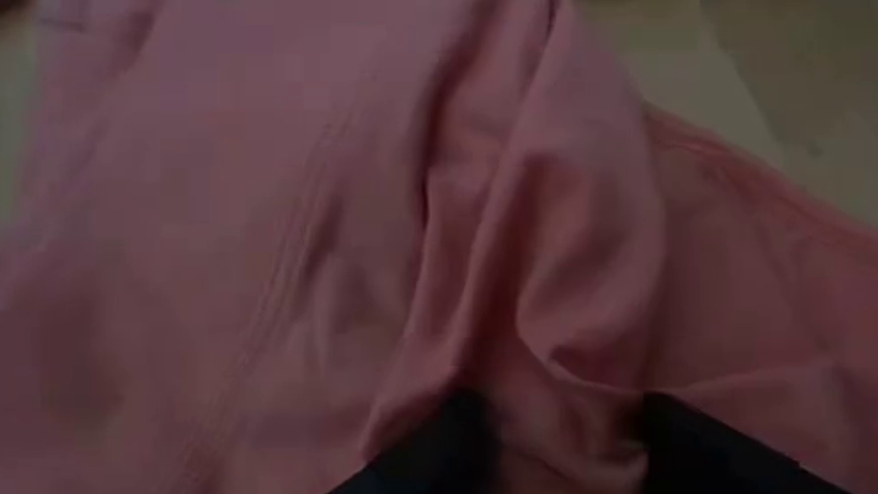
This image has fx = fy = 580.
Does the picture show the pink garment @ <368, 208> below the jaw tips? no
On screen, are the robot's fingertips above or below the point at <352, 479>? above
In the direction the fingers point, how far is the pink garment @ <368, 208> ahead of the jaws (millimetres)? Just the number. 20
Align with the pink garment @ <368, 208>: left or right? left
